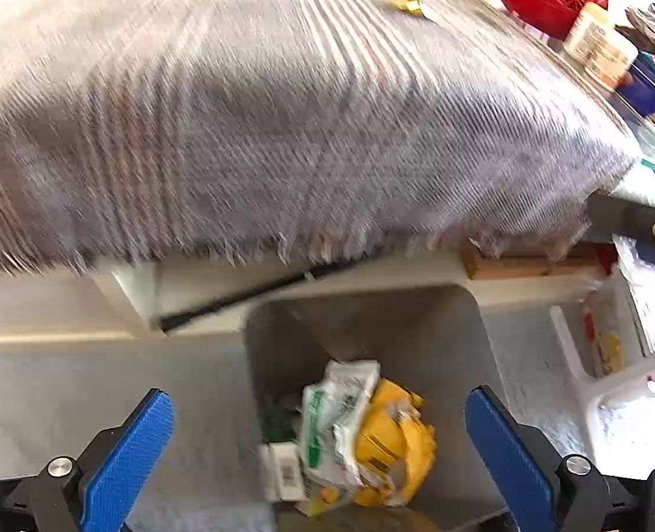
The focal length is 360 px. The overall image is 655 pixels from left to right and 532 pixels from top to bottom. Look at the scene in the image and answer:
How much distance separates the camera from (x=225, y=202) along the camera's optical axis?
212 millimetres

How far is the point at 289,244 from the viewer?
0.263 meters

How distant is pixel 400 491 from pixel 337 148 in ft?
1.005

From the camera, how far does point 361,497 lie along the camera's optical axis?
1.011 feet

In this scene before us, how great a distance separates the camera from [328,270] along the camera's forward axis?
0.483m

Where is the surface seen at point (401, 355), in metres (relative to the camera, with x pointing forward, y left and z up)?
(0.374, -0.080, -0.096)

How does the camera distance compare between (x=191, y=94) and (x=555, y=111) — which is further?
(x=555, y=111)

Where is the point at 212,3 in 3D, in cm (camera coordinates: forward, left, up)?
(19.3, 7.8, 18.5)

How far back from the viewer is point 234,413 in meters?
0.409

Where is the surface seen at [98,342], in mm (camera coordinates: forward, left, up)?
(394, 299, -95)

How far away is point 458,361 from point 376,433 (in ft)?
0.330

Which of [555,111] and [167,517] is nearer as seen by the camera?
[555,111]

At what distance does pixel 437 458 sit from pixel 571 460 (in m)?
0.301

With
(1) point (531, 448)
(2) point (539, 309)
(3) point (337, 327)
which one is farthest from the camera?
(2) point (539, 309)

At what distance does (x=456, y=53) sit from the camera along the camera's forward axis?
0.204 meters

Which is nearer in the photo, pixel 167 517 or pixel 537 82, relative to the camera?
pixel 537 82

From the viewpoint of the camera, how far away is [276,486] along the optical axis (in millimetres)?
297

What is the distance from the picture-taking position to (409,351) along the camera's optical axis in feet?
1.196

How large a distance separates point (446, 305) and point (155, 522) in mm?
418

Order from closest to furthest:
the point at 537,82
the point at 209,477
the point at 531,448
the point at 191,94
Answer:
the point at 531,448 < the point at 191,94 < the point at 537,82 < the point at 209,477

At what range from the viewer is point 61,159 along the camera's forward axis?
0.483 feet

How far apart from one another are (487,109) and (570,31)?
0.421m
